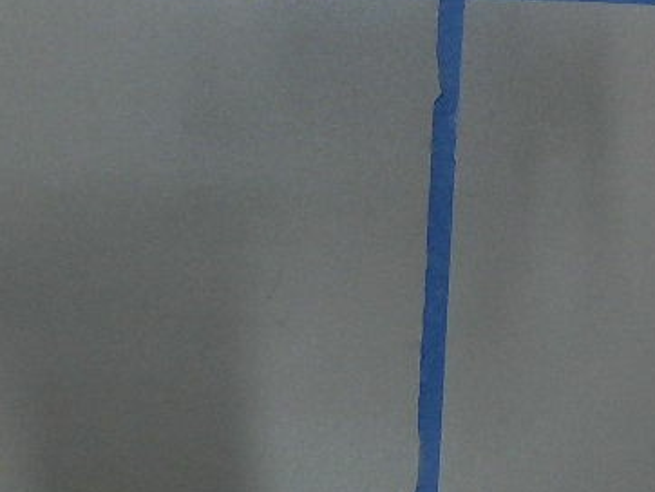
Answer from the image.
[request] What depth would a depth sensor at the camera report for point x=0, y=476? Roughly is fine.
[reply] approximately 35 centimetres
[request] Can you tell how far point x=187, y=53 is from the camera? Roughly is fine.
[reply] approximately 34 centimetres
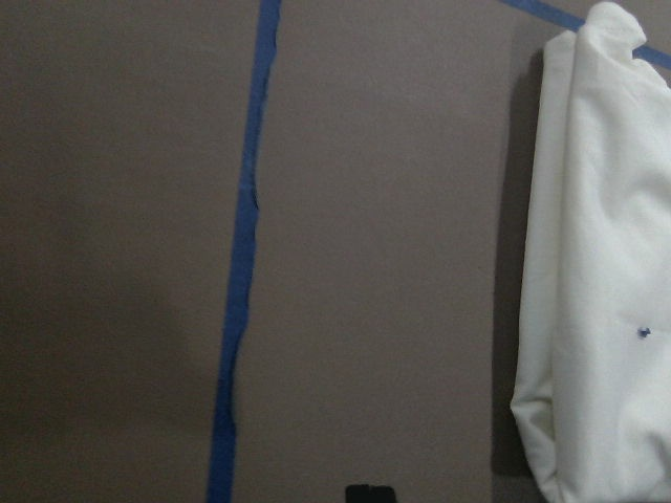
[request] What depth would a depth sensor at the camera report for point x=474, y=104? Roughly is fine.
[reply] approximately 26 centimetres
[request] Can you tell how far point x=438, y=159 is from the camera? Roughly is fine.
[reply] approximately 25 centimetres
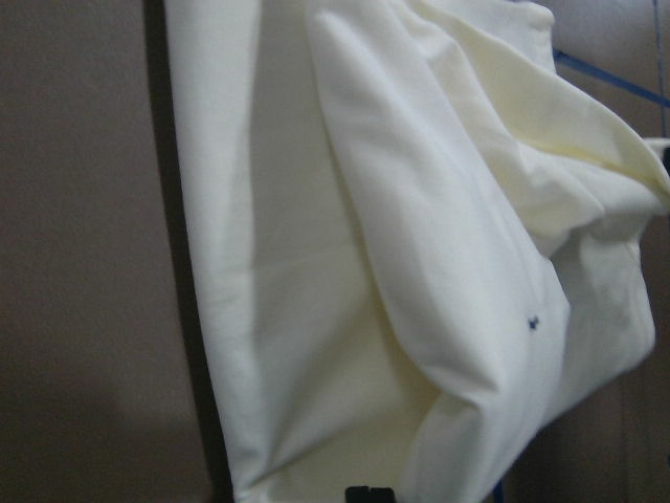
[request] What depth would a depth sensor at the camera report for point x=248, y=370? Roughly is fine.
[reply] approximately 16 centimetres
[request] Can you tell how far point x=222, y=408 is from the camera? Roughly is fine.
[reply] approximately 16 centimetres
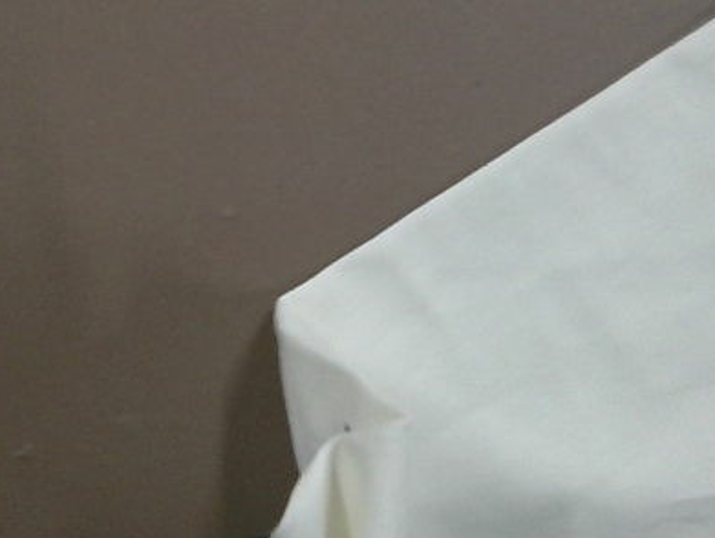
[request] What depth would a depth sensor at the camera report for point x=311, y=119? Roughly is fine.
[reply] approximately 21 centimetres
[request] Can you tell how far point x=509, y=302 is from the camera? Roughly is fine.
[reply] approximately 22 centimetres
